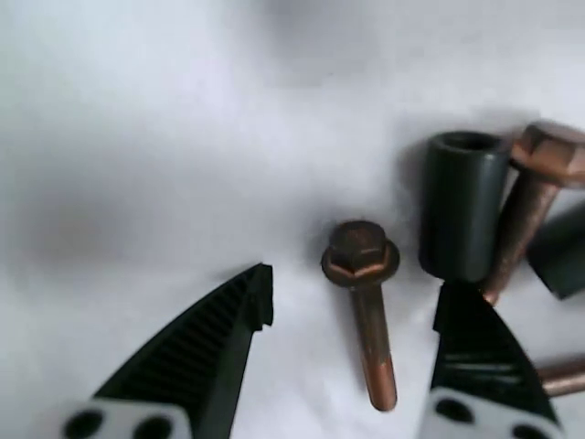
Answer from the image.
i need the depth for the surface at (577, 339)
Depth: 14.0 cm.
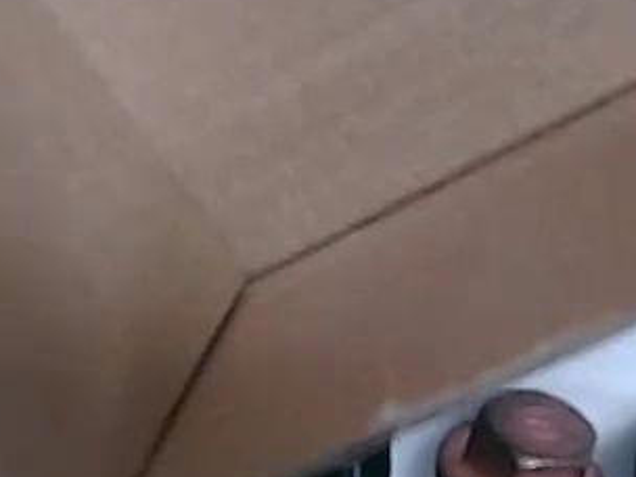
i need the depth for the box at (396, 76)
Depth: 11.8 cm.
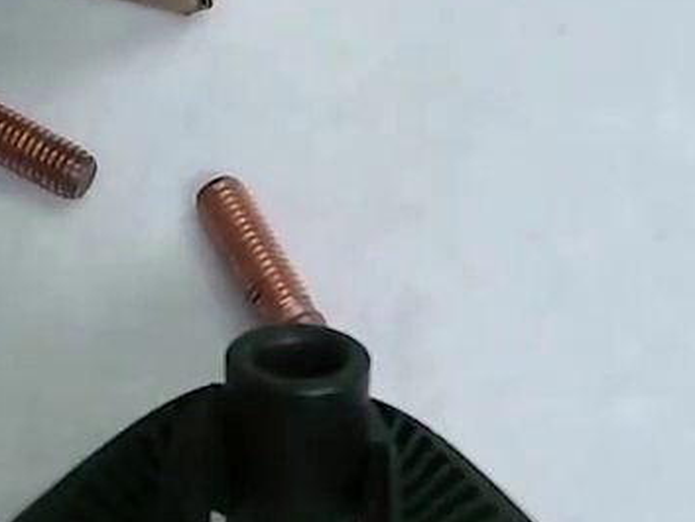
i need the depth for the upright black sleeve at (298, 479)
Depth: 11.8 cm.
